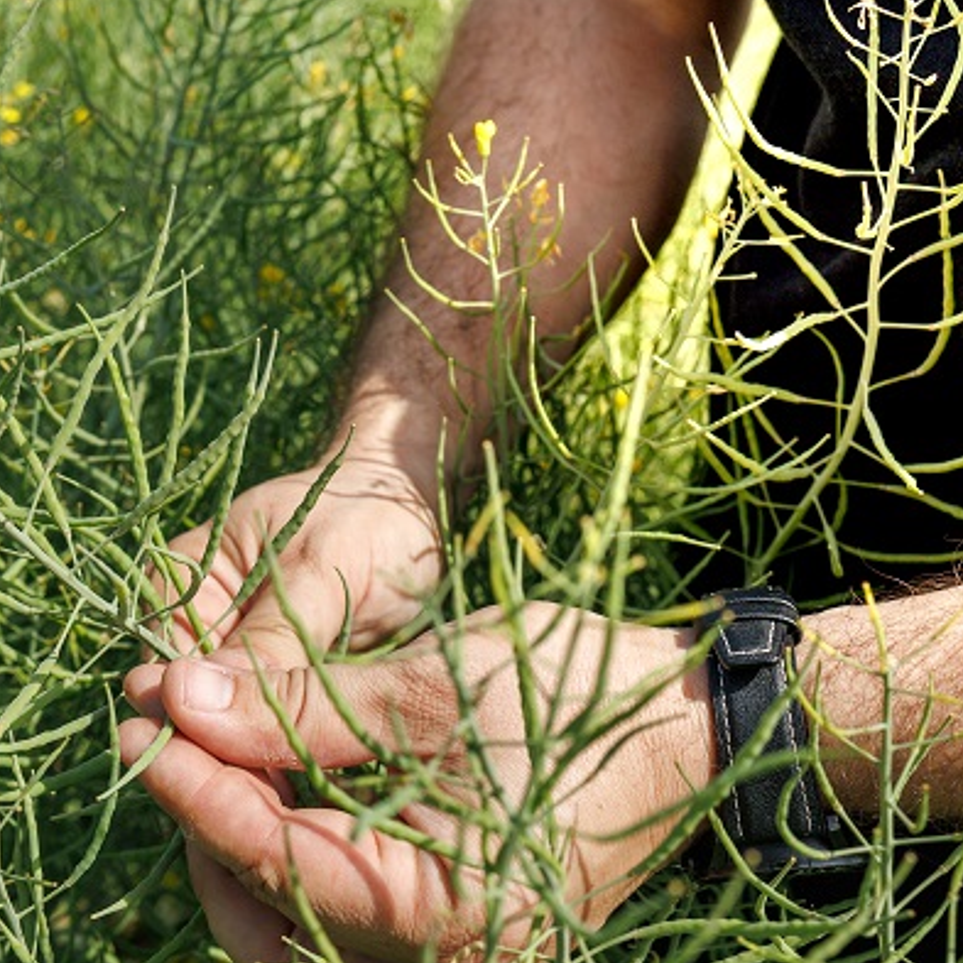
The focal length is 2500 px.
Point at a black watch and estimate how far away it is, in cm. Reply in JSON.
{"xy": [785, 728], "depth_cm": 57.6}
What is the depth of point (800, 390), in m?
0.718
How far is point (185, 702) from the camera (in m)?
0.569
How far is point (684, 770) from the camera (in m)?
0.576
